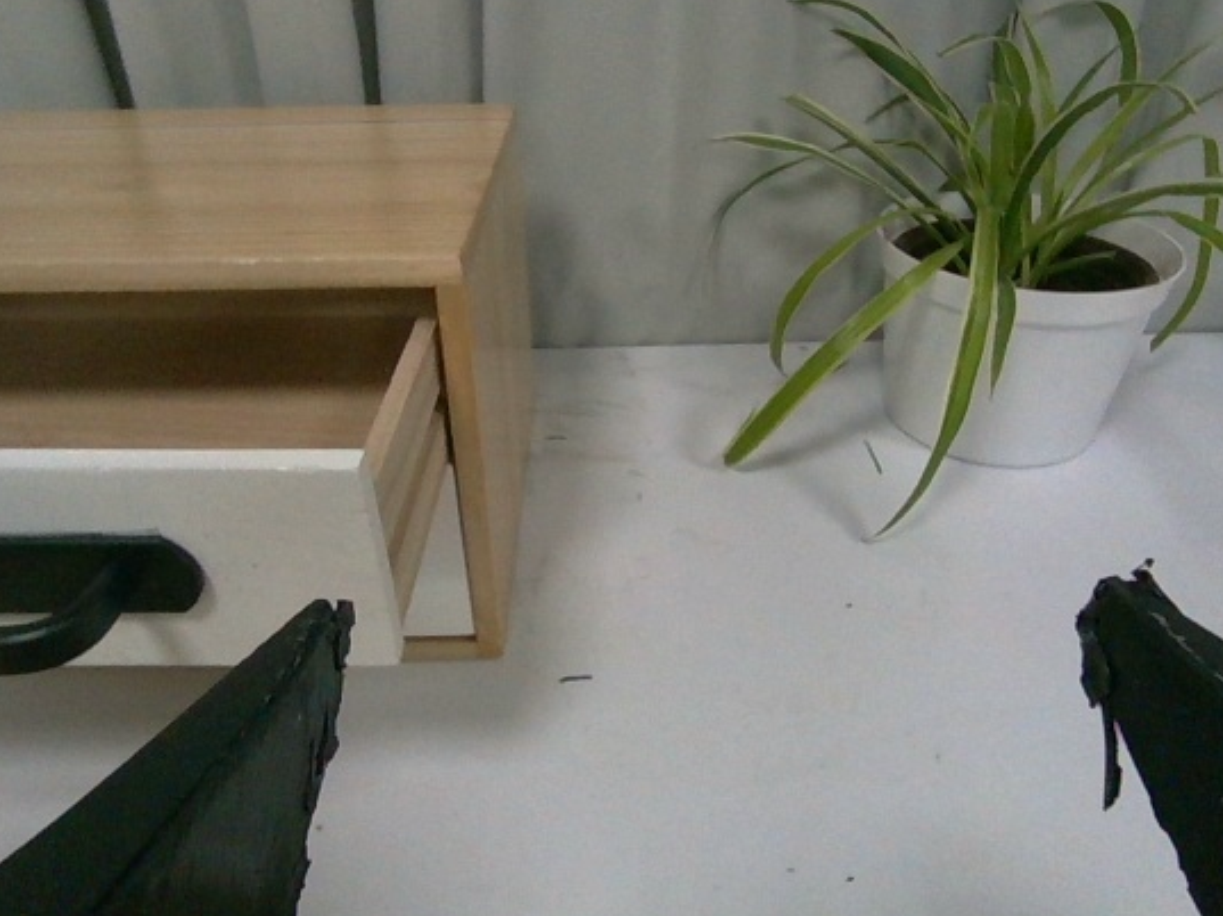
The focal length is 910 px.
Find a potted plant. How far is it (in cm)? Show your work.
Location: (1030, 263)
Endpoints: (1024, 464), (1026, 15)
Apparent size = sqrt((1026 - 1024)**2 + (464 - 15)**2) = 449 px
Actual size ~ 27.9 cm
Distance from the camera = focal length * actual size / apparent size = 910 * 27.9 / 449 = 56.5 cm
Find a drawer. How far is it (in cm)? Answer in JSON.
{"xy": [263, 429], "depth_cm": 37.9}
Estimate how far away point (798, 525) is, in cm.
52.6
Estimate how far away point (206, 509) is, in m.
0.25
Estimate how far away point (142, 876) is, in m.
0.07
